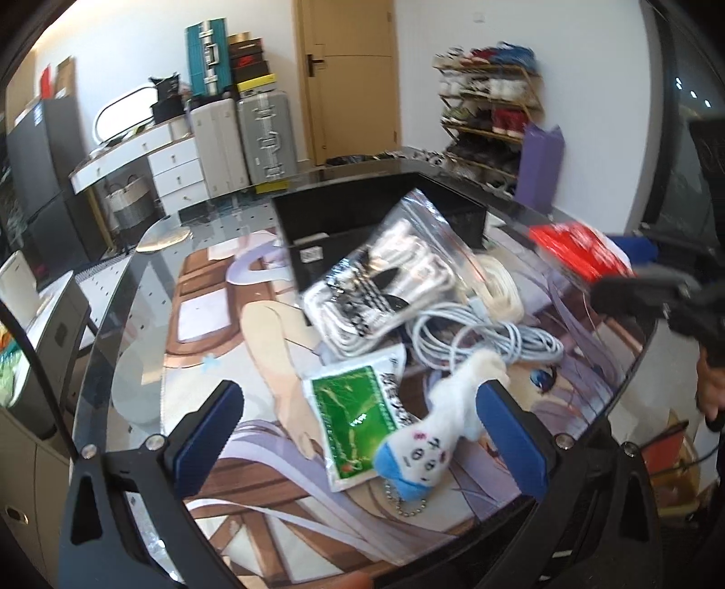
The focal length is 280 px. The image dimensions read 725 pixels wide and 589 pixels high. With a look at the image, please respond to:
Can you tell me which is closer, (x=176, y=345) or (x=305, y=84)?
(x=176, y=345)

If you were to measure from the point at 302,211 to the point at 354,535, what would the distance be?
28.2 cm

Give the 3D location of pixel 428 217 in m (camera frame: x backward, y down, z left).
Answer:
(-0.179, -0.057, -0.046)

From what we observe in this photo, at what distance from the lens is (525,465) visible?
63 millimetres

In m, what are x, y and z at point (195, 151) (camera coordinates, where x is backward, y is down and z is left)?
(-1.386, -0.975, 1.075)

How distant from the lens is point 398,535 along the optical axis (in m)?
0.11

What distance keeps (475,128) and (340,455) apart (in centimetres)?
181.5

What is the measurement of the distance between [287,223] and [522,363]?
0.842 feet

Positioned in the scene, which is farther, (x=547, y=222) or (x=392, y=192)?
(x=547, y=222)

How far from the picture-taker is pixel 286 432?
15.7 cm

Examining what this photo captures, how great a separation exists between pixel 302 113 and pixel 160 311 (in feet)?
7.62

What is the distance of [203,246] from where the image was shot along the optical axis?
36.0 centimetres

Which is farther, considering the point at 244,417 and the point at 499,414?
the point at 244,417

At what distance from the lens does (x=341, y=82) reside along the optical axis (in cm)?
184.9

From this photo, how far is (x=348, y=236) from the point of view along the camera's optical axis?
188 mm

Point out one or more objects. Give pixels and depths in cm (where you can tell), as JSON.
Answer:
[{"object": "shoe rack", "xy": [489, 113], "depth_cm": 128.9}, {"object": "green packet", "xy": [358, 417], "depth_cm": 15.0}, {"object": "white cord coil", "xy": [498, 285]}, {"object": "black box", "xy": [363, 218], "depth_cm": 31.0}]

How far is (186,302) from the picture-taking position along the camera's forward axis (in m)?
0.26

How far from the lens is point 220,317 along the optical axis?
0.24m
